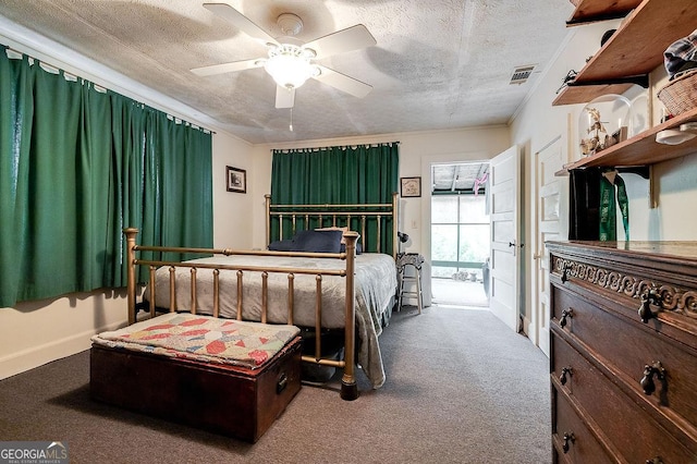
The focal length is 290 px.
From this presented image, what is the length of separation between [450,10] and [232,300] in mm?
2365

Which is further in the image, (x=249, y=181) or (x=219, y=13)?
(x=249, y=181)

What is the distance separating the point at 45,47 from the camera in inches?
84.1

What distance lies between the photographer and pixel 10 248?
1963mm

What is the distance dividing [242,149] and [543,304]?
4.31 meters

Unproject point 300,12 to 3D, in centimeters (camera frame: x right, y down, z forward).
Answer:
(-29, -133, 173)

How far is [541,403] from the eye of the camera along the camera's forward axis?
180 cm

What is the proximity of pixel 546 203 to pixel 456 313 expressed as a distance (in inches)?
73.1

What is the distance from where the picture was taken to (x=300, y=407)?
1723 millimetres

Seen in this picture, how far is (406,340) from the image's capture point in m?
2.82

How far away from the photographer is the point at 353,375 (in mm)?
1831

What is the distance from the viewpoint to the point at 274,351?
5.14 ft

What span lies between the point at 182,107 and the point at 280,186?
1627mm

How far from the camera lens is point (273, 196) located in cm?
447

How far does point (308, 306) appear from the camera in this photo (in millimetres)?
1930

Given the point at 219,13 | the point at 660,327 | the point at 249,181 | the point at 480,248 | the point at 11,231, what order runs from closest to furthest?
the point at 660,327, the point at 219,13, the point at 11,231, the point at 249,181, the point at 480,248

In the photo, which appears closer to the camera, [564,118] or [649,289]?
[649,289]

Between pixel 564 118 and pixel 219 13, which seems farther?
pixel 564 118

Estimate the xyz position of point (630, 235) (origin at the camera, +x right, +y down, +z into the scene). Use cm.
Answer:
(137, 2, 139)

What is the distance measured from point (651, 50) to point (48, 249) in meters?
3.67

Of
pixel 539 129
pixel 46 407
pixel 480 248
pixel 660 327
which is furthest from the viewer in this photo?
pixel 480 248

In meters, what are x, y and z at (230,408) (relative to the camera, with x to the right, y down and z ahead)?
(-0.59, 0.89, 1.44)

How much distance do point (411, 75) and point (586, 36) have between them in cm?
118
